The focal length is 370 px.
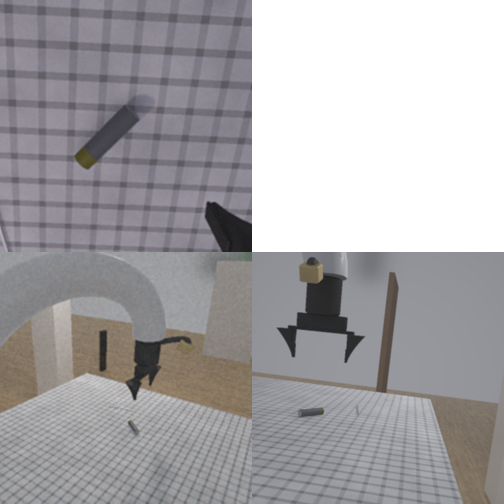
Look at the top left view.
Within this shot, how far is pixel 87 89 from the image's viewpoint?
241 millimetres

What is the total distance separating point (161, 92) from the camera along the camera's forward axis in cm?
24.7

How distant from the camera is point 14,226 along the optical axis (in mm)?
279

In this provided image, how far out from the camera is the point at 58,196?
271 millimetres

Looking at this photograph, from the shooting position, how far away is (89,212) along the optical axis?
279mm

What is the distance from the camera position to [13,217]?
27.5cm

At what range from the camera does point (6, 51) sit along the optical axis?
227 mm

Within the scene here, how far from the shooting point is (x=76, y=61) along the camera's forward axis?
234mm

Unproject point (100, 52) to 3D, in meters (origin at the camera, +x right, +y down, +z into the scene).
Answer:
(-0.017, -0.046, 0.233)

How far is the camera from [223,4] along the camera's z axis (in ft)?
0.75
